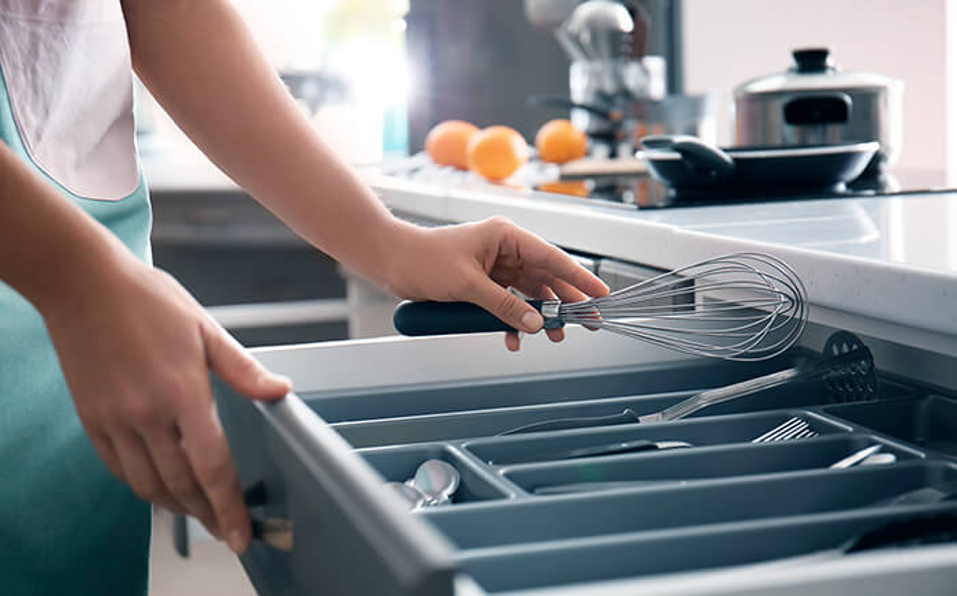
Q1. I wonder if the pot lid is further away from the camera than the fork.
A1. yes

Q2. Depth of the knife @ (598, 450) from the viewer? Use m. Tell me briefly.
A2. 1.20 m from the camera.

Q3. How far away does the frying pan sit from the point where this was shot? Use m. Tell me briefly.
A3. About 1.80 m.

